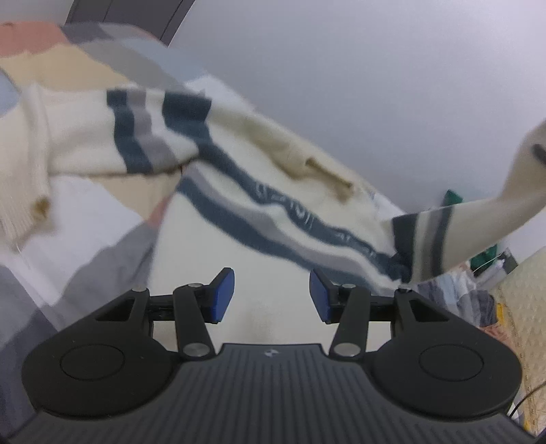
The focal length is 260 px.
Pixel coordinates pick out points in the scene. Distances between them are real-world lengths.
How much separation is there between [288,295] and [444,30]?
4.448ft

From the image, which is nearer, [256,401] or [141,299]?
[256,401]

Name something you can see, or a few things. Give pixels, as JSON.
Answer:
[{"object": "cream knit sweater", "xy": [239, 164]}]

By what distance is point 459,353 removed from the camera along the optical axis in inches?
1.88

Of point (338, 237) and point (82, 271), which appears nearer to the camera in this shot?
point (82, 271)

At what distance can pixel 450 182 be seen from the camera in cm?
119.3

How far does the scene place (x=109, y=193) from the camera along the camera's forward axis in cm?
24.9

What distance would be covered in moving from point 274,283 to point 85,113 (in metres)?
0.325

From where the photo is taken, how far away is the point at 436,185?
1.222 metres

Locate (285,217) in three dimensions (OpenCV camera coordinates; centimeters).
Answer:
(1.8, 0.4, 37.5)

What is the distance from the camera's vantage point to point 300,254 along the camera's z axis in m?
0.346

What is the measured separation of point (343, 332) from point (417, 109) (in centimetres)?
130.9

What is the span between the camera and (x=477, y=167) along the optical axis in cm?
110.1

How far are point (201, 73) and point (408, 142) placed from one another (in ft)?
3.360

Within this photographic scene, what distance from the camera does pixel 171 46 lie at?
3.460 ft

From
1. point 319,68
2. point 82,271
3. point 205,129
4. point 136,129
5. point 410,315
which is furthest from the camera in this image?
point 319,68

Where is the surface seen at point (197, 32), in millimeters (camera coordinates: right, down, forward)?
(-376, -913, 1001)

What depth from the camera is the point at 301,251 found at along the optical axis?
1.160 feet
